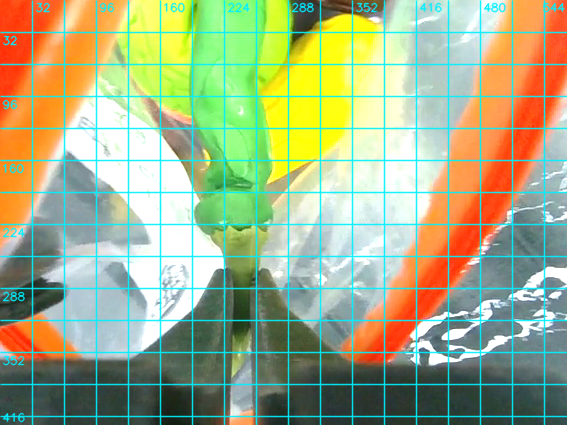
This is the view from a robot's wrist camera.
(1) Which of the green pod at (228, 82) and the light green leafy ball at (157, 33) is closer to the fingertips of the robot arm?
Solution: the green pod
